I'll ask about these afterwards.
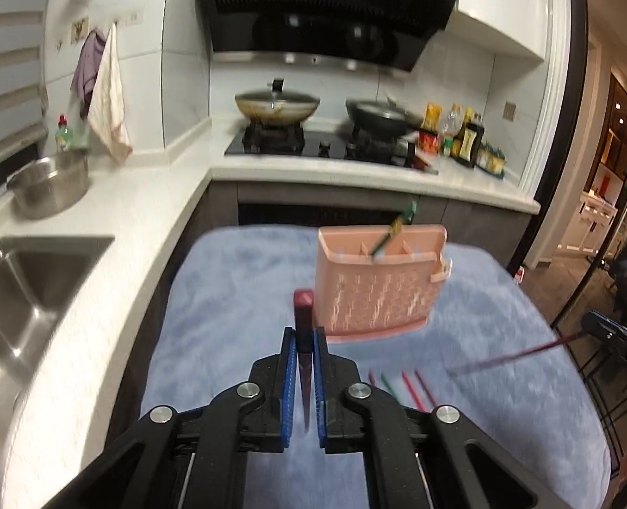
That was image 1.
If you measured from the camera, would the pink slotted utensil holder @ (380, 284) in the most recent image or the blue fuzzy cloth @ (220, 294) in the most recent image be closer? The nearer one is the pink slotted utensil holder.
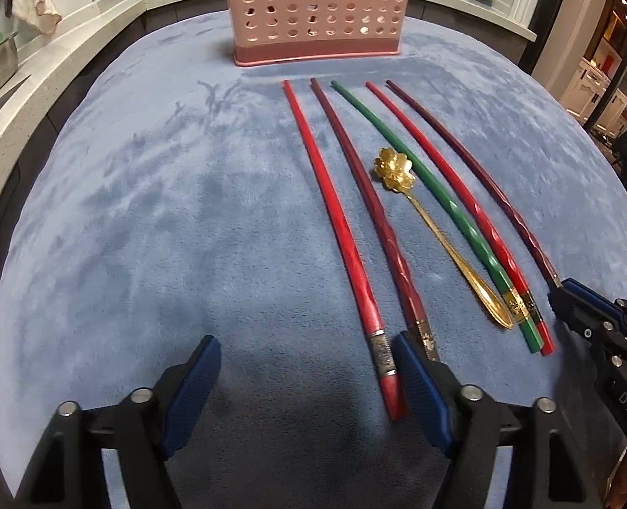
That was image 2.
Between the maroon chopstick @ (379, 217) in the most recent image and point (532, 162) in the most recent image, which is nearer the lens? It's the maroon chopstick @ (379, 217) in the most recent image.
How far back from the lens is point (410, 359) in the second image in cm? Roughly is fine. Somewhere near 10 cm.
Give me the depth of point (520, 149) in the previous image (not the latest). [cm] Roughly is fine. Roughly 102 cm from the viewpoint.
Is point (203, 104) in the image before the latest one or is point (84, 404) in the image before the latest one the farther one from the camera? Point (203, 104) in the image before the latest one, I'd say.
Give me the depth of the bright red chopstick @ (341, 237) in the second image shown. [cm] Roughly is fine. The depth is 14 cm.
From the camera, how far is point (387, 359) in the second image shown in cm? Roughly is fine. Looks like 11 cm.
